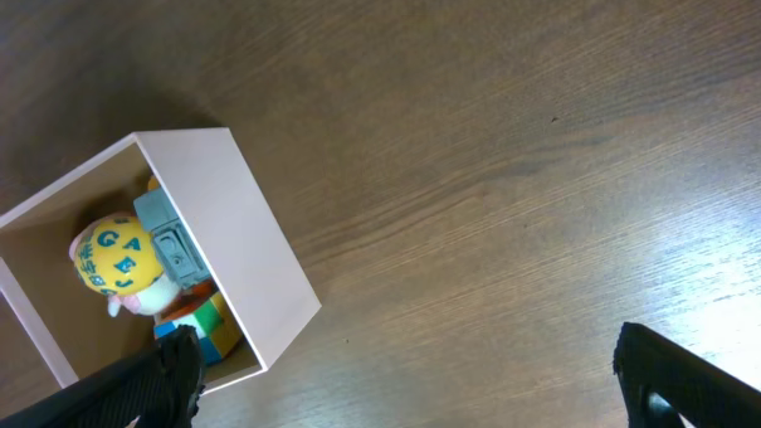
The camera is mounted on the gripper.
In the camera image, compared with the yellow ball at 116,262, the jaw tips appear lower.
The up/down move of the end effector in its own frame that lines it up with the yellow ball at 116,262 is 10.6 centimeters down.
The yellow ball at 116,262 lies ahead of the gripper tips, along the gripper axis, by 19.6 centimeters.
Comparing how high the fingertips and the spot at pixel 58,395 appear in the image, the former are higher.
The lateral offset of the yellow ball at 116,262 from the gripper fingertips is 22.4 centimeters to the left.
